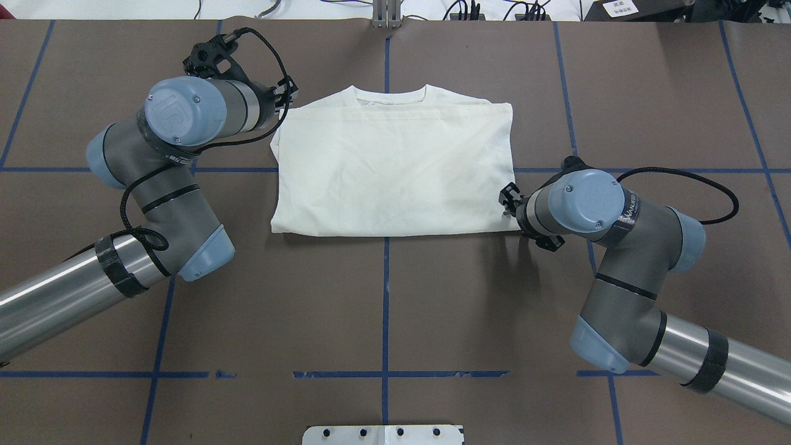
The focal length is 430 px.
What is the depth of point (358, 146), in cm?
91.3
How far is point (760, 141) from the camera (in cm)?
93.6
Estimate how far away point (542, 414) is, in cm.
73.8
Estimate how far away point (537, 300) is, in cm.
80.8
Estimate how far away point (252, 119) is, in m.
0.610
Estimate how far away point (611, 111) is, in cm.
95.7
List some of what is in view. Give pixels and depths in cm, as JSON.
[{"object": "aluminium frame post", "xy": [386, 13], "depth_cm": 99.3}]
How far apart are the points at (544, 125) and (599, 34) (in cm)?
29.8
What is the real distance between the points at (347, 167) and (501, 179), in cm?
31.3
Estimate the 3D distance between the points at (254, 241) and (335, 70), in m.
0.431
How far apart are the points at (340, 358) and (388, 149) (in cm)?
42.7
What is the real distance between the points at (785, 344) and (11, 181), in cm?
152.4
